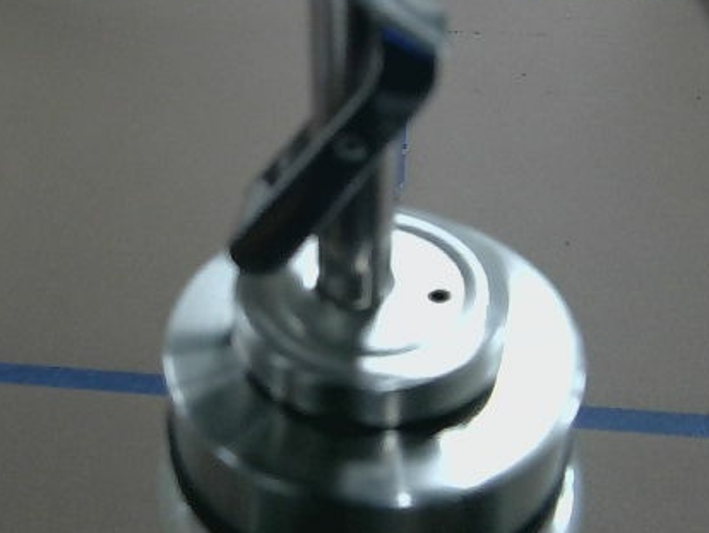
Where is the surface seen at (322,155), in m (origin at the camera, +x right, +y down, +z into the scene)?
(-0.003, -0.011, 0.078)

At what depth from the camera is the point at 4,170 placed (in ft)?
1.334

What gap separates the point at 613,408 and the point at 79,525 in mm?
193

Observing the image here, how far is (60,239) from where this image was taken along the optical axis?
14.38 inches

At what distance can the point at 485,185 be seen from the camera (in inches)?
16.02

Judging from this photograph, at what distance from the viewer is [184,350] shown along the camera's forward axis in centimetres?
9.6

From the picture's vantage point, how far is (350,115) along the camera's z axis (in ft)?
0.247

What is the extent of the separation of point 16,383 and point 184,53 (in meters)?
0.283

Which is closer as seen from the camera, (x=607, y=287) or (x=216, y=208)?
(x=607, y=287)

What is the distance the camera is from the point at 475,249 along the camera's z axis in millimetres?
102

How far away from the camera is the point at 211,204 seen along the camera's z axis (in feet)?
1.274

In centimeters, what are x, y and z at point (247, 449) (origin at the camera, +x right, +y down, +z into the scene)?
(-1.2, 2.0, 8.8)

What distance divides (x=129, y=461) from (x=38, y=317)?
3.47 inches

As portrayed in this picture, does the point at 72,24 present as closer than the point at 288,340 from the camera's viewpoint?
No

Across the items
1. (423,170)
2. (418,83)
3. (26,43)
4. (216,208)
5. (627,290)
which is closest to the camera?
(418,83)

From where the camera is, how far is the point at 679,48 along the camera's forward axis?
1.732 feet

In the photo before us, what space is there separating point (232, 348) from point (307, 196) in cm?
2.5

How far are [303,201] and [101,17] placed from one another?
53.1 centimetres

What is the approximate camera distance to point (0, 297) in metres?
0.334

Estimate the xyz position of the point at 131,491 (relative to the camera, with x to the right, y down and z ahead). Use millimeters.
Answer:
(-76, 76, 266)

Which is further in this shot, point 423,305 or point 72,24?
point 72,24

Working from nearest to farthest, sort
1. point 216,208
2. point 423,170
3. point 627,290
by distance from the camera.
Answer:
point 627,290, point 216,208, point 423,170

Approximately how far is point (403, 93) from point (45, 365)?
0.885ft
